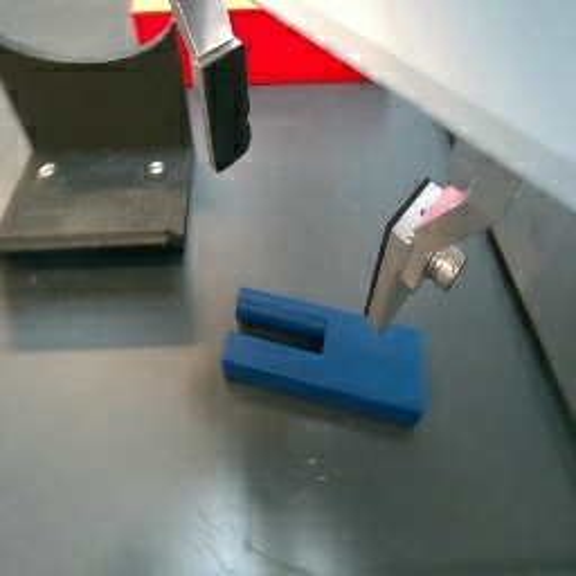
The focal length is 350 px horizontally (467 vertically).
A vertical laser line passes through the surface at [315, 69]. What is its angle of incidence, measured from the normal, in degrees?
about 89 deg
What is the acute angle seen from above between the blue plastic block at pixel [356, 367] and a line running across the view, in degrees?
about 11 deg
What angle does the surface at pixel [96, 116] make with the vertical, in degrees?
about 0 deg
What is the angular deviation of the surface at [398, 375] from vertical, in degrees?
about 89 deg
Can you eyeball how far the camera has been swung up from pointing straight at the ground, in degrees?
about 37 deg
